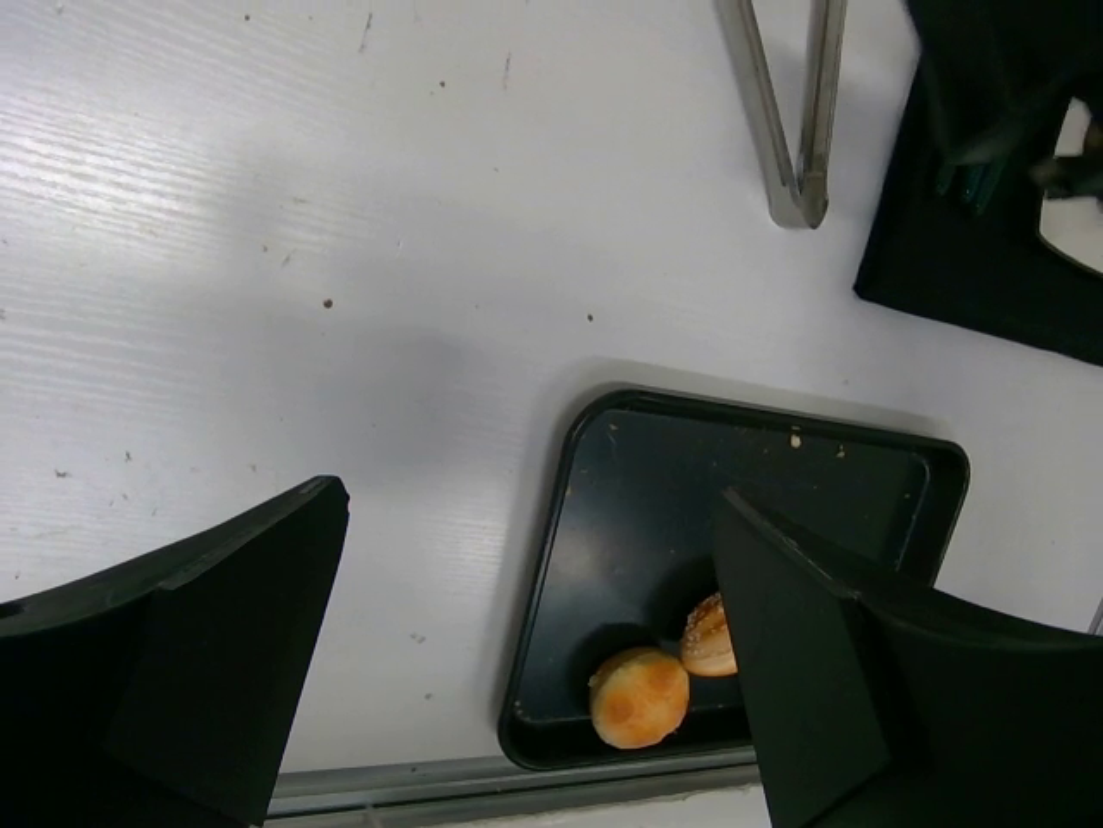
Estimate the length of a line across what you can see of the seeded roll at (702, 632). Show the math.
Actual span: about 4.2 cm
Endpoints: (697, 607), (711, 676)
Apparent span = sqrt((711 - 697)^2 + (676 - 607)^2) = 70 px
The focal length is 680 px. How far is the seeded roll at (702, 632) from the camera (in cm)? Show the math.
Distance from the camera = focal length * actual span / apparent span = 680 * 4.2 / 70 = 40.8 cm
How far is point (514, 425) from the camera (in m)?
0.363
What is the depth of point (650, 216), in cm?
36.2
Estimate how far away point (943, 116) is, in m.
0.244
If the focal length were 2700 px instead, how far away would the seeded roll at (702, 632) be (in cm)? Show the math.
Distance from the camera = focal length * actual span / apparent span = 2700 * 4.2 / 70 = 162.0 cm
